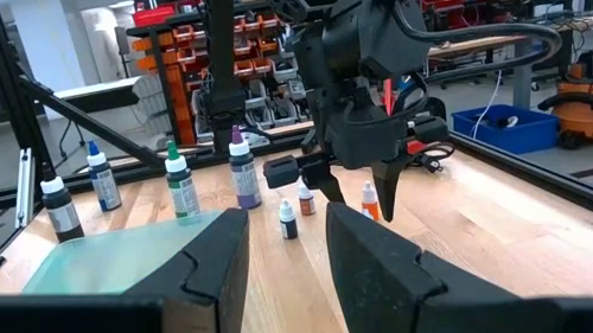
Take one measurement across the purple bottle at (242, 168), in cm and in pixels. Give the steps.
Actual span ≈ 11.9 cm
Endpoints: (234, 126), (250, 207)
Span in pixels = √((250 - 234)² + (207 - 126)²) = 83 px
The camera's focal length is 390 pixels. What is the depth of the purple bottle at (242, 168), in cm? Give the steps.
Depth = focal length × actual span / span in pixels = 390 × 11.9 / 83 = 55.9 cm
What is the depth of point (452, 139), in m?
0.644
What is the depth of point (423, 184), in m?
0.524
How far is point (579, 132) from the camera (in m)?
2.254
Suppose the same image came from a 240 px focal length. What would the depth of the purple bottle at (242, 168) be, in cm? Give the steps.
Depth = focal length × actual span / span in pixels = 240 × 11.9 / 83 = 34.4 cm
